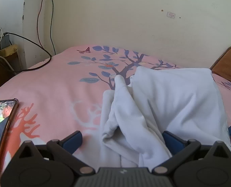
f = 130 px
[request] closest to cam between the small white shirt near (167, 105) and the pink bedsheet near (56, 92)? Answer in a sentence.
[reply] The small white shirt is in front.
[request] Is the surface at (185, 131) out past 9 centimeters from the camera?
[reply] yes
[request] Where along the depth axis is the surface at (31, 151), counting from the camera? In centimetres, please. Tell me briefly.
[reply] 7 centimeters from the camera.
[request] What's the spatial distance between the small white shirt near (167, 105) and the pink bedsheet near (56, 92)? In centimetres, please. Tell me briefly.
[reply] Straight line: 19 centimeters.
[request] What distance separates the surface at (167, 39) from the camera? In centimetres, please. Answer in a sentence.
[reply] The camera is 45 centimeters from the surface at (167, 39).
[request] What depth would a depth sensor at the camera report for the surface at (46, 108)? In centimetres, please. Tell me briefly.
[reply] Roughly 18 centimeters.
[request] Estimate the distance that separates the surface at (46, 108) and the surface at (31, 151). In centimetres, please. Answer in a sentence.
[reply] It's about 12 centimeters.
